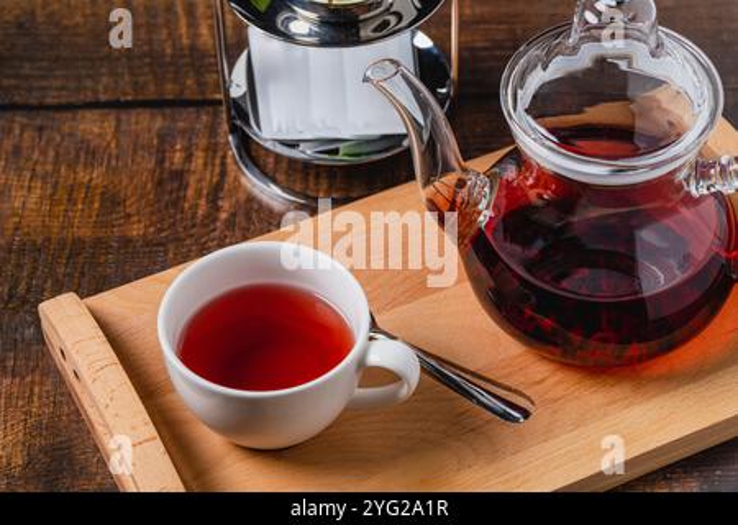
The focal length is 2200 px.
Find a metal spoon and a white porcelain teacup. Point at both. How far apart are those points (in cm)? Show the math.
Metal spoon: pixel (464, 381), depth ≈ 95.8 cm
White porcelain teacup: pixel (294, 401), depth ≈ 89.1 cm
Gap across the image ≈ 7.2 cm
Depth gap = 95.8 − 89.1 = 6.7 cm
Straight-line distance = √(gap across the image² + depth gap²) = √(7.2² + 6.7²) = 9.8 cm
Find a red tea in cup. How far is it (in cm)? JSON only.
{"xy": [266, 338], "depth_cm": 93.6}
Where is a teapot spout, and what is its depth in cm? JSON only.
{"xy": [430, 143], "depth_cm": 94.5}
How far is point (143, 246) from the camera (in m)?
1.062
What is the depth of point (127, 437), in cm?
93.5
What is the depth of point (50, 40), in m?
1.168
